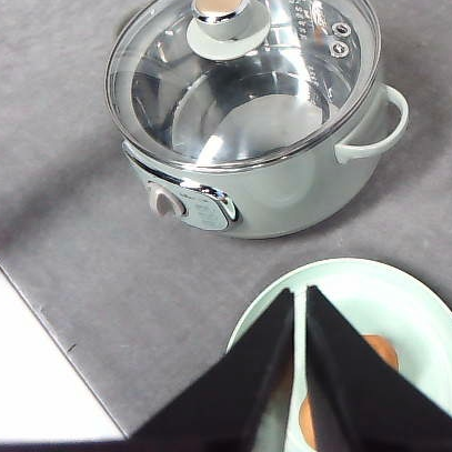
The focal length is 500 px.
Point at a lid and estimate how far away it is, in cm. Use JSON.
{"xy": [280, 16], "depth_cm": 49.9}
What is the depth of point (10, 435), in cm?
43.2
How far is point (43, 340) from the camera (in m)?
0.47
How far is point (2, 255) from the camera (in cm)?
53.1
